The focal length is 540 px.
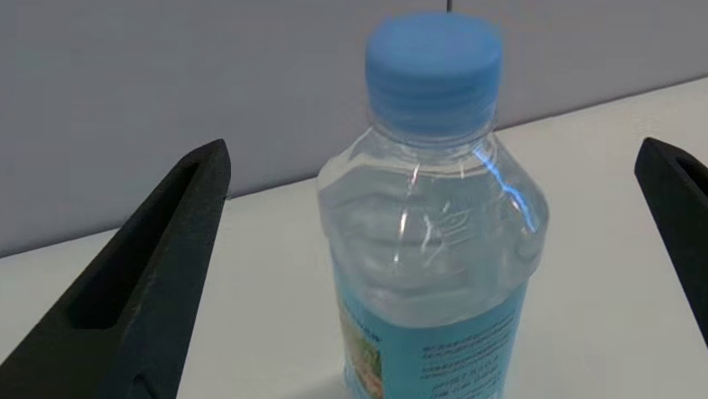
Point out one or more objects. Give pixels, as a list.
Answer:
- soda water (433, 273)

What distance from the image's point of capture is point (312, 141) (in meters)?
0.360

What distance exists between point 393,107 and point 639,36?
36.2cm

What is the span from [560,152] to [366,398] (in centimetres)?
25.8

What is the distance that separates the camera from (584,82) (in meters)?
0.407

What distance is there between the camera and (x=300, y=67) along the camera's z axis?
1.059 ft

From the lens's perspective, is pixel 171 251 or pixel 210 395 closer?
pixel 171 251

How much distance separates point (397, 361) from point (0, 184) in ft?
0.862

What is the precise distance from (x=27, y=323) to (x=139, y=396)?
0.268 m

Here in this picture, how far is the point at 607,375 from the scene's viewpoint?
0.248 metres

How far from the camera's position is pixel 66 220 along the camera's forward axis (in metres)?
0.340

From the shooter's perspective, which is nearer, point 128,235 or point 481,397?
point 128,235

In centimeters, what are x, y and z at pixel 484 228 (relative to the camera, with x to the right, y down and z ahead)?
(3.3, 0.7, 13.5)

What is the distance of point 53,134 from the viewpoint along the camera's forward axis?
30.3 centimetres

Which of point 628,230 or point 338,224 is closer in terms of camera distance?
point 338,224

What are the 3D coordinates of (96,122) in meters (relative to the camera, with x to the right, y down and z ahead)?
(-0.140, -0.042, 0.306)

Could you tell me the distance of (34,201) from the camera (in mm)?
325

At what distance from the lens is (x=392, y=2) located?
0.314 metres
